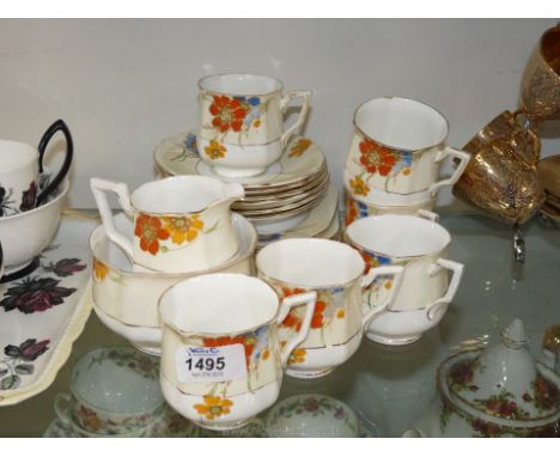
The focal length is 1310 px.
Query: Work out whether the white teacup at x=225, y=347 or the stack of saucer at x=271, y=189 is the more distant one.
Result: The more distant is the stack of saucer.
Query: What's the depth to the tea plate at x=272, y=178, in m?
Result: Roughly 0.962 meters.
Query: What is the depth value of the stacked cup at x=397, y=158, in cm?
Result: I'd estimate 94.2 centimeters.
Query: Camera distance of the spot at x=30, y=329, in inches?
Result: 36.0 inches.
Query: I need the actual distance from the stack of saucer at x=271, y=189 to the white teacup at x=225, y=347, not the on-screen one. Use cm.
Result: The distance is about 20.1 centimeters.
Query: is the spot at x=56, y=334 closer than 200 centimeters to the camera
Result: yes
